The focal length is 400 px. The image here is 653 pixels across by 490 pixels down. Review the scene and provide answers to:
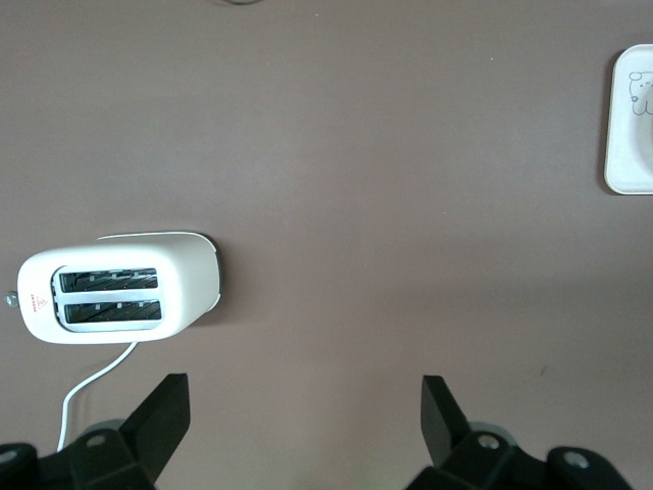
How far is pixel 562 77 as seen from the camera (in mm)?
604

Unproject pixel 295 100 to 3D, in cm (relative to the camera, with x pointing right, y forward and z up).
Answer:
(-5.4, 62.0, 23.4)

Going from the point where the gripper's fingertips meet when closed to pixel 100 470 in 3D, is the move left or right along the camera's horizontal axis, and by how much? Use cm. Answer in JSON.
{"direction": "left", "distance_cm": 4.4}

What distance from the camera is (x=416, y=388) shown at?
2.210 feet

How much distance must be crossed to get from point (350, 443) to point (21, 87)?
2.636 ft

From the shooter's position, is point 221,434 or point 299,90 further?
point 221,434

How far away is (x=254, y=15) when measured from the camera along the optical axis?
60.6 cm

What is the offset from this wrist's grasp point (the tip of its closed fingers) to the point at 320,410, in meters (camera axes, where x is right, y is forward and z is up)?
(-0.005, 0.520, -0.218)

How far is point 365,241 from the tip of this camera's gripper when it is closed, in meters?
0.492

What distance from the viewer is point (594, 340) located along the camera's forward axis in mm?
654

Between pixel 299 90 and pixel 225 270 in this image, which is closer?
pixel 299 90

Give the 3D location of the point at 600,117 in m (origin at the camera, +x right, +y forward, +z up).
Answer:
(0.421, 0.610, 0.205)

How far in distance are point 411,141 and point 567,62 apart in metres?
0.264

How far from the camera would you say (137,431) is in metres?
0.115

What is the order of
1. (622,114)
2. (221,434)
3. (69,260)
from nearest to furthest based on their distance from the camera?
(69,260) → (622,114) → (221,434)

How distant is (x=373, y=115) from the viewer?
0.620 meters

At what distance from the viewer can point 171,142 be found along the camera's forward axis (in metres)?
0.634

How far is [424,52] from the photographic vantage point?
0.606 m

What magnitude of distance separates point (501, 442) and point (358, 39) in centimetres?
62.7

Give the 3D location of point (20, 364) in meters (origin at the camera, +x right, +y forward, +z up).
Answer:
(-0.542, 0.688, -0.203)

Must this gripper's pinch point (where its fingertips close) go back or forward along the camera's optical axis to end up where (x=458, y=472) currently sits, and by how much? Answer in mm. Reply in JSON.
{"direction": "back", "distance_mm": 74}

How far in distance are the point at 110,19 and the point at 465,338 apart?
0.765 meters

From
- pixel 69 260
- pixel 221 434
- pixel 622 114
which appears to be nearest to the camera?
pixel 69 260

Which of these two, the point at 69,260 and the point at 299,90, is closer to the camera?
the point at 69,260

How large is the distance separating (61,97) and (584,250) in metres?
0.879

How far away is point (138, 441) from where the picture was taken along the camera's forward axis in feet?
0.377

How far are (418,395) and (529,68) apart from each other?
1.821ft
